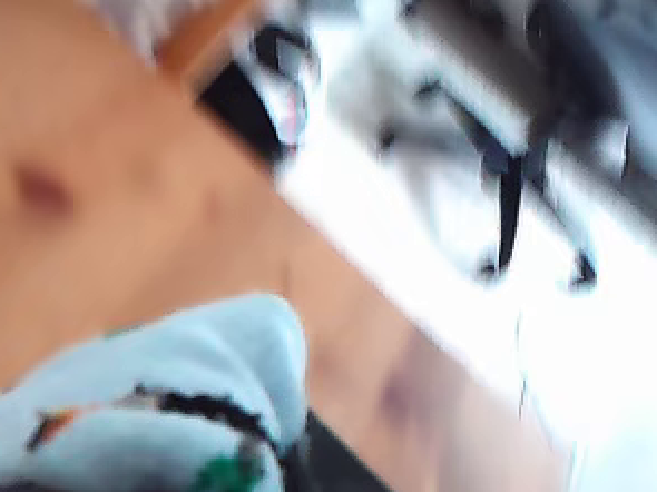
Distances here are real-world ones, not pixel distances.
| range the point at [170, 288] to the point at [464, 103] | 193.5 centimetres. |
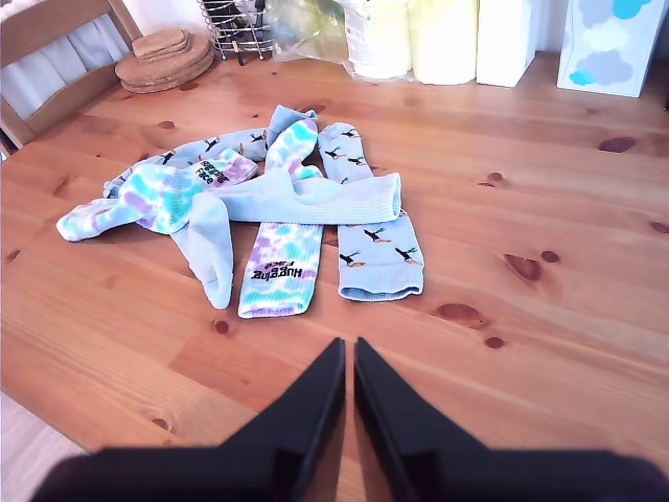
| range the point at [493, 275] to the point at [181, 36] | 77.3 centimetres. |
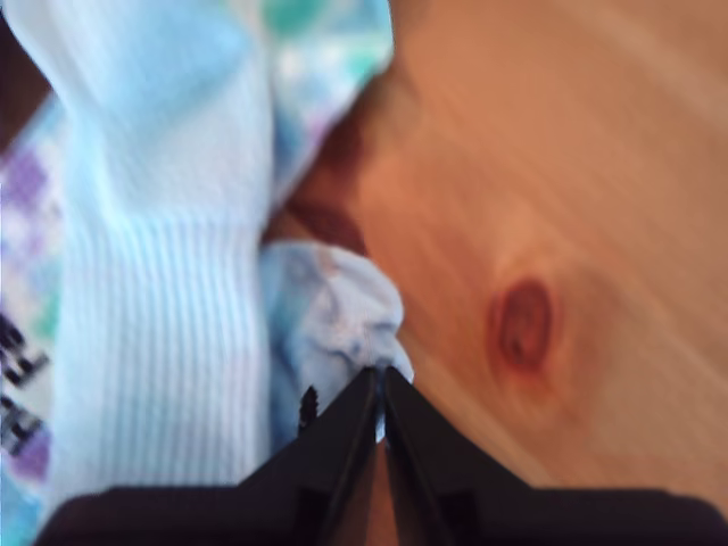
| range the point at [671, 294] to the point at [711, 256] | 1.4 centimetres. |
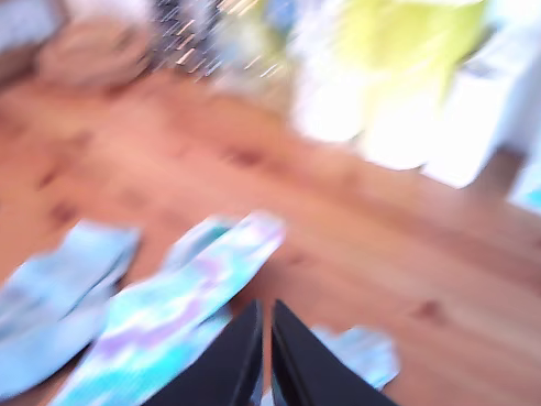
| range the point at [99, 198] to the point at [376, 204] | 34.6 centimetres. |
